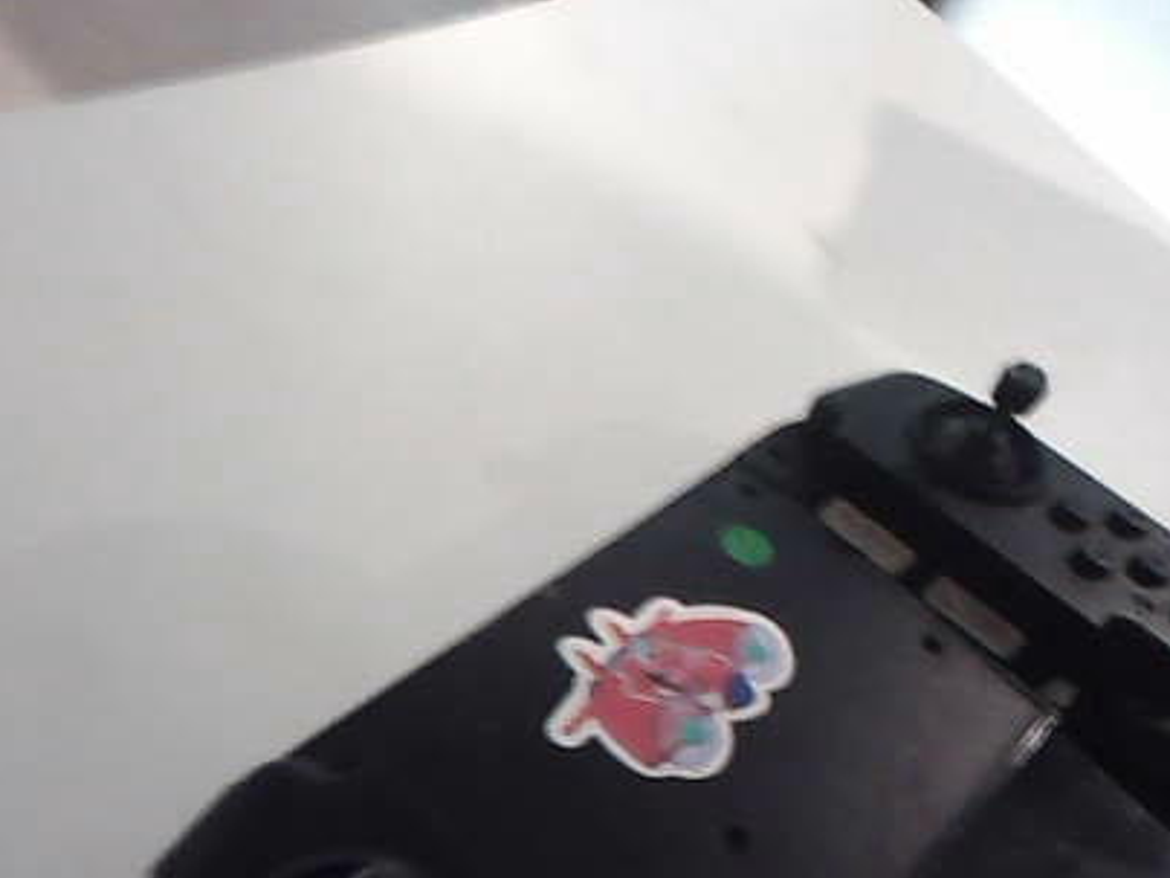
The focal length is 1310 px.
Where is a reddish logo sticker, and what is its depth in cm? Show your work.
Location: (667, 676)
Edge pixels: (573, 674), (768, 702)
Size in pixels = √((768 − 573)² + (702 − 674)²) = 197 px
Physical size ≈ 3.6 cm
Depth = focal length × physical size ÷ size in pixels = 1310 × 3.6 ÷ 197 = 23.9 cm
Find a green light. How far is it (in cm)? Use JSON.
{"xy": [742, 543], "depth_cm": 25.7}
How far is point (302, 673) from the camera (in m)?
0.24
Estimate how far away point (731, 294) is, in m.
0.35
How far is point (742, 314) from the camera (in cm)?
34.7
